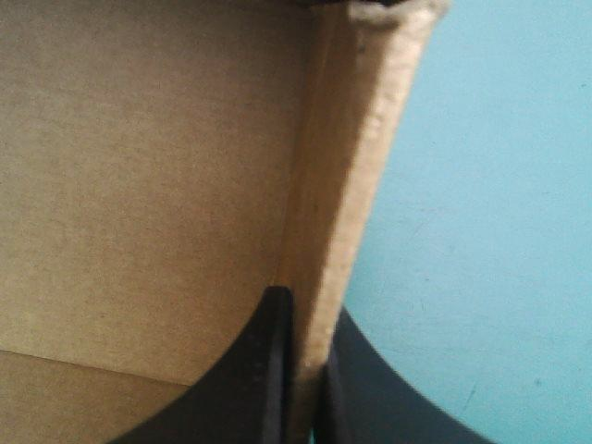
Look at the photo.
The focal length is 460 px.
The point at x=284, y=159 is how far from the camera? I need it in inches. 6.9 inches or so.
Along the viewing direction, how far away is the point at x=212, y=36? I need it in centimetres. Roughly 16.6 centimetres from the viewpoint.
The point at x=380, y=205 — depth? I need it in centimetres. That's 26.2 centimetres.
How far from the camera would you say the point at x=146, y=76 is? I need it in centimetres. The camera is 16.8 centimetres from the point at x=146, y=76.
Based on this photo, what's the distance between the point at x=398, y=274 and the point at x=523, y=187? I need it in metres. Around 0.086 metres, point to point.
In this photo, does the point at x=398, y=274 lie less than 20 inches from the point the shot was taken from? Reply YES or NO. YES
